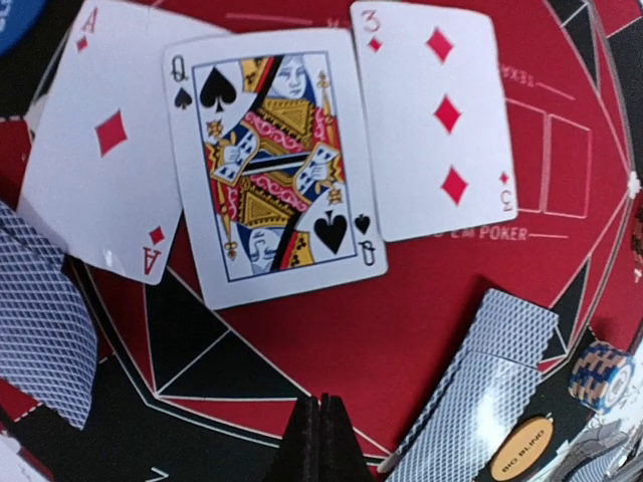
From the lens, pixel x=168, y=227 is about 10 cm away.
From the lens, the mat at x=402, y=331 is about 12 cm away.
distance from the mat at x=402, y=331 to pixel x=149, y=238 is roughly 10 cm
